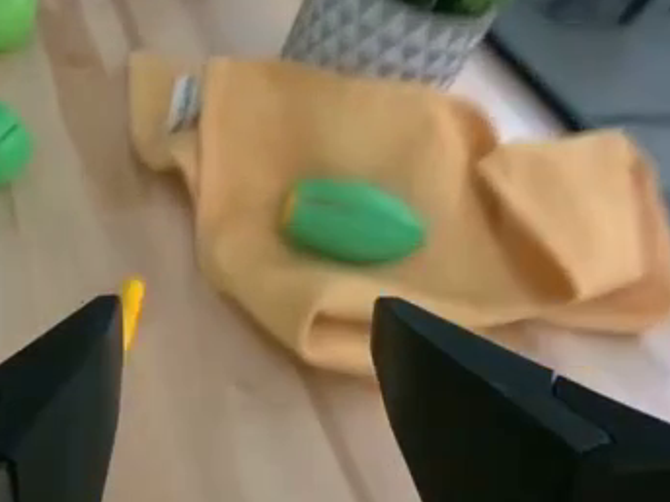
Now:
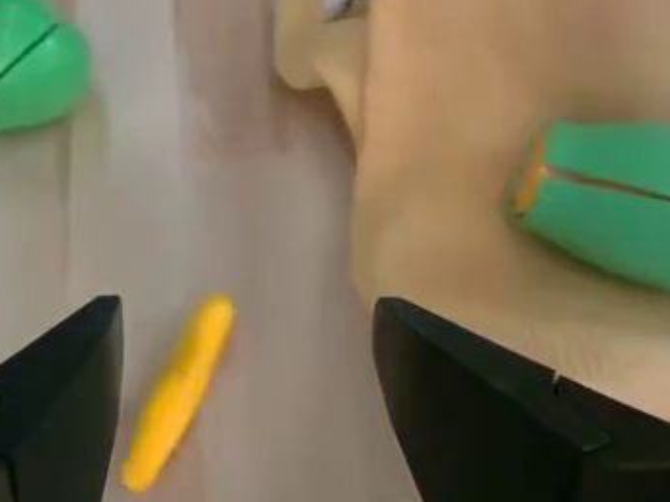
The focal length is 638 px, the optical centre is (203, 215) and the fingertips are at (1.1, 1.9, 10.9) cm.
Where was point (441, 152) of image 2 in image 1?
[243, 197]
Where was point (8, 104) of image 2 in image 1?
out of view
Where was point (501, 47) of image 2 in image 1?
[267, 146]
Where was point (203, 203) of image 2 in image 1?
[107, 233]
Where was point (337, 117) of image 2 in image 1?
[181, 184]
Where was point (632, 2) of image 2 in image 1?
[320, 126]
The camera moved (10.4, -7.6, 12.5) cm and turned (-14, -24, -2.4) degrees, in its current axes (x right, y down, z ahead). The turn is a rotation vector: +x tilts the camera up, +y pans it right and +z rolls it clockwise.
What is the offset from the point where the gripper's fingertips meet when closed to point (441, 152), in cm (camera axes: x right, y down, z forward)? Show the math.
Match in image 1: (243, 197)
Lens distortion: small
Corrected for the turn = (243, 197) rotated by (14, 24, 2.4) degrees = (550, 30)
Disparity in y = 30 - 152 = -122 px
Pixels from centre = 30 - 215 = -185 px
Depth = (focal length · move down - pixels from centre · move ahead) / disparity = (638 · (-7.6) - (-185) · 12.5) / (-122) = (-4848.8 - (-2312.5)) / (-122) = -2536.3 / (-122) = 20.8 cm
Right of the camera = (x - centre x) · depth / focal length = (441 - 203) · 20.8 / 638 = 7.8 cm
Down from the camera = (y - centre y) · depth / focal length = (152 - 215) · 20.8 / 638 = -2.1 cm
Offset = (right, down, depth) - fingertips = (7.8, -2.1, 20.8) - (1.1, 1.9, 10.9) = (6.7, -4.0, 9.9) cm
Between the fingers? no
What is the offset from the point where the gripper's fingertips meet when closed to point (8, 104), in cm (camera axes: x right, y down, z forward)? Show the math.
Match in image 1: out of view, so can't triangulate
Depth by eye ≈ 23.1 cm
Right of the camera = (x - centre x) · depth / focal length = (8 - 203) · 23.1 / 638 = -7.1 cm
Down from the camera = (y - centre y) · depth / focal length = (104 - 215) · 23.1 / 638 = -4.0 cm
Offset = (right, down, depth) - fingertips = (-7.1, -4.0, 23.1) - (1.1, 1.9, 10.9) = (-8.2, -5.9, 12.2) cm
Between the fingers? no
